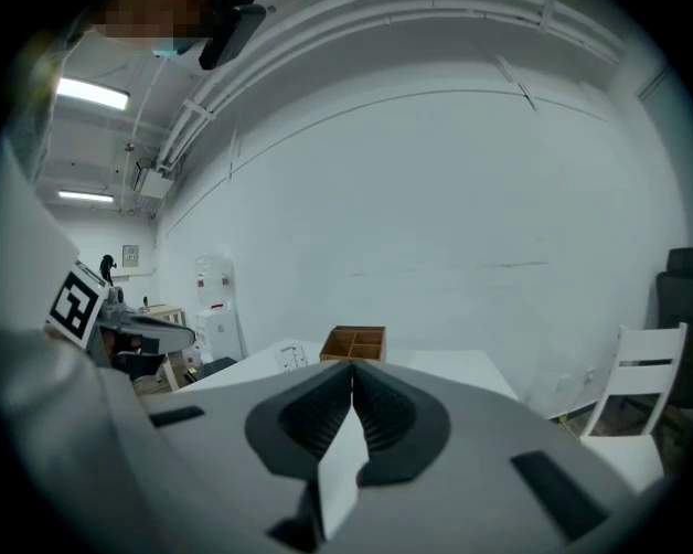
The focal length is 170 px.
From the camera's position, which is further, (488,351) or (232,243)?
(232,243)

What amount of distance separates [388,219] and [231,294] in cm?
138.4

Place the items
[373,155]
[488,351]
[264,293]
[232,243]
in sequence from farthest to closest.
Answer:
[232,243] → [264,293] → [373,155] → [488,351]

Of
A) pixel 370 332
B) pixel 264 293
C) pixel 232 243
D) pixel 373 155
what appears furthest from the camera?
pixel 232 243

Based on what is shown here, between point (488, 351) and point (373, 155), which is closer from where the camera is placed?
point (488, 351)

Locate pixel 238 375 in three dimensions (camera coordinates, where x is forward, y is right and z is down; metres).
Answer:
(0.468, -0.373, 0.342)

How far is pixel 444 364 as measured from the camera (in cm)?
46.1

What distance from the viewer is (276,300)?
3.524 ft

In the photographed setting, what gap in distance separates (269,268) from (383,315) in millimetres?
803

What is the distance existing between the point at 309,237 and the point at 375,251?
1.319ft

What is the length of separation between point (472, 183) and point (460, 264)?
400 millimetres

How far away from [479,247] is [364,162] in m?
0.730

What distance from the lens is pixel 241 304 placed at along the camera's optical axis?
1238 millimetres

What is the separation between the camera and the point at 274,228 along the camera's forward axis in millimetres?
1060

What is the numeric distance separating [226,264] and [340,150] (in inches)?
49.33

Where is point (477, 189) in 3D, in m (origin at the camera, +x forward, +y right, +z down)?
(0.614, 0.618, -0.418)

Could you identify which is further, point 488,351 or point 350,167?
point 350,167

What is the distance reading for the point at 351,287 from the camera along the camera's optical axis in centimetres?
86.7

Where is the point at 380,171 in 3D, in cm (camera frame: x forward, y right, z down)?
(78.4, 17.6, -55.7)

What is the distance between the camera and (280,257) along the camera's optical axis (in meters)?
1.044

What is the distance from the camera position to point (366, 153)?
804mm

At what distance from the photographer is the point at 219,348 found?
3.560 ft

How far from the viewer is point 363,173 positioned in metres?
0.817
